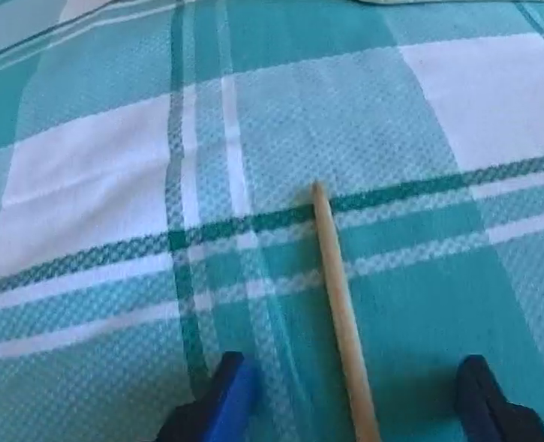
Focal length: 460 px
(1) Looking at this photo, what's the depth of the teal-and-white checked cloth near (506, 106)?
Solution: 6.4in
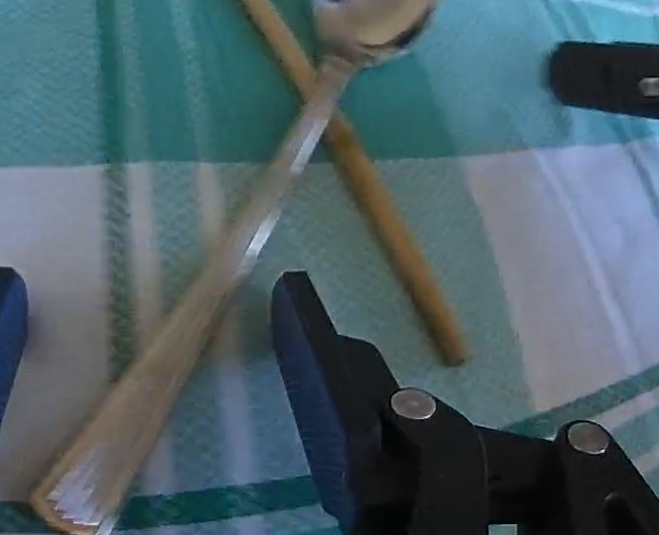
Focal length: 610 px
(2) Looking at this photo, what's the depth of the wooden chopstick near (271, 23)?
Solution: 6.5in
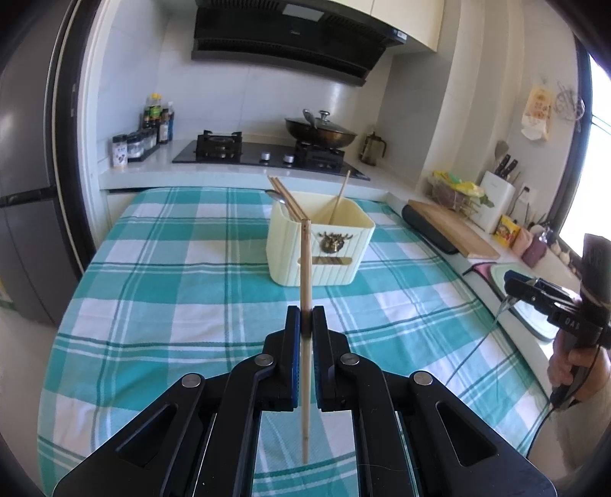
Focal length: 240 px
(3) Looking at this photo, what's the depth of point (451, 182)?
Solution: 32.6in
